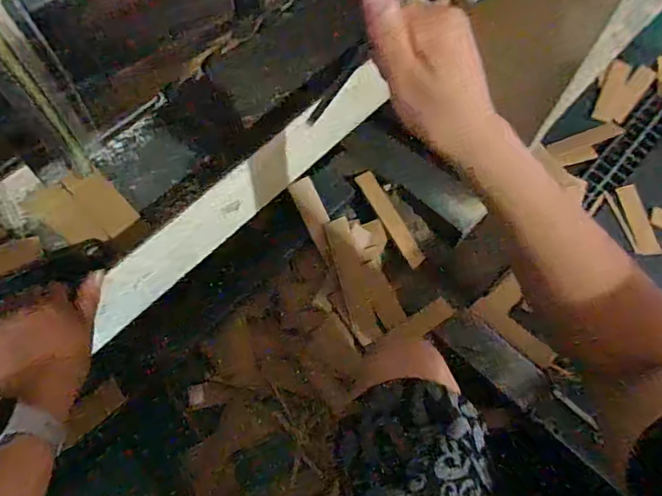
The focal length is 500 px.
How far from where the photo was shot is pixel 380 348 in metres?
0.86

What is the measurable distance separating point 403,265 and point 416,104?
606 millimetres

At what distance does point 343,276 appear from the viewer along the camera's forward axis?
86.4cm

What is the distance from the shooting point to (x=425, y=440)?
0.55 metres

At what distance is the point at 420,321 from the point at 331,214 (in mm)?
244

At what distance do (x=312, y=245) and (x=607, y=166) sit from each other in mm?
659

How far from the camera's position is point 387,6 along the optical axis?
27.6cm

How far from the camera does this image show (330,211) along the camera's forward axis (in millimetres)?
882

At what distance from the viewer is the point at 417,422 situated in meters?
0.56

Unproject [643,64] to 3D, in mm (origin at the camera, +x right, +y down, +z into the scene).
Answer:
(714, -420, 1145)

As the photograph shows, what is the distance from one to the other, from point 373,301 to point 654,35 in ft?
2.94

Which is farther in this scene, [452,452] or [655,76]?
[655,76]

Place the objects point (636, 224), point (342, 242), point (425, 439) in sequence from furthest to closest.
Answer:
1. point (636, 224)
2. point (342, 242)
3. point (425, 439)

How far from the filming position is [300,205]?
84.5cm

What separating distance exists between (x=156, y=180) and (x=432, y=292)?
1.717ft

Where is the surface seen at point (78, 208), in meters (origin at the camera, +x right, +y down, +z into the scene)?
(-0.330, -0.052, 0.654)

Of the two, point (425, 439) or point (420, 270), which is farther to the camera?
point (420, 270)

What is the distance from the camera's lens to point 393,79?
0.959 feet

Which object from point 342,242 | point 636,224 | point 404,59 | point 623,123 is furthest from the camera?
point 623,123

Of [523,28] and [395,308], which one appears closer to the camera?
[523,28]

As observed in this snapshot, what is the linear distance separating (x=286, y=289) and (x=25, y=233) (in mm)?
412

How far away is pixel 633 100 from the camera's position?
3.672ft

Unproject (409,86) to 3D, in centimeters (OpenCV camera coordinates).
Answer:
(4.6, -9.4, 29.1)
